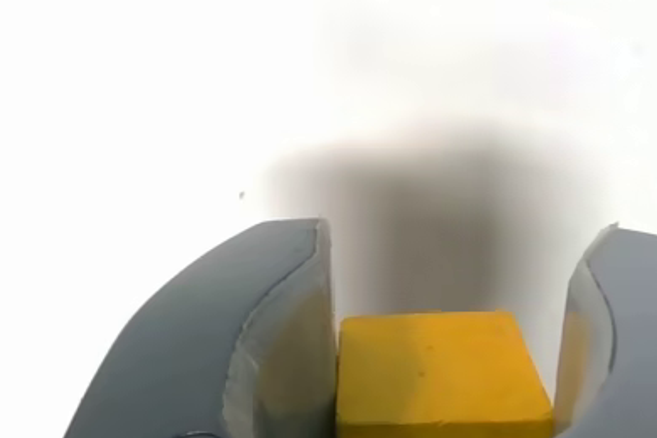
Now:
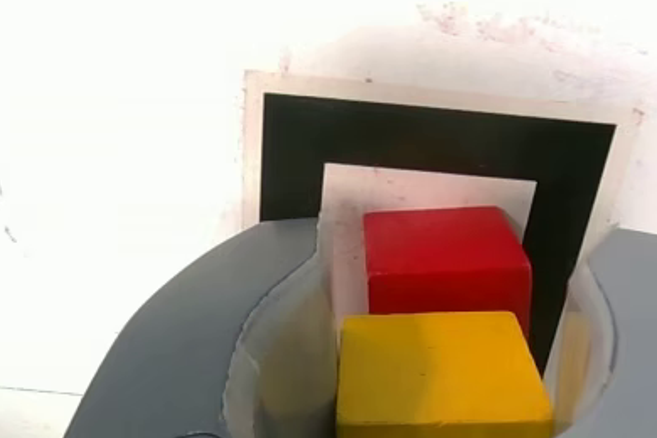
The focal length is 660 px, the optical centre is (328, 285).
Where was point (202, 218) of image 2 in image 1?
out of view
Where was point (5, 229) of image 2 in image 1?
out of view
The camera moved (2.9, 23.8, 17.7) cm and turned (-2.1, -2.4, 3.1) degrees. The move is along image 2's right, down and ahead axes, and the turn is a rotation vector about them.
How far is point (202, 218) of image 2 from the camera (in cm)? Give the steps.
Match in image 1: out of view, so can't triangulate
Depth by eye ≈ 19.6 cm
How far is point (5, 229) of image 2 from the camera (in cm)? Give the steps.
Match in image 1: out of view, so can't triangulate
Depth by eye ≈ 19.9 cm
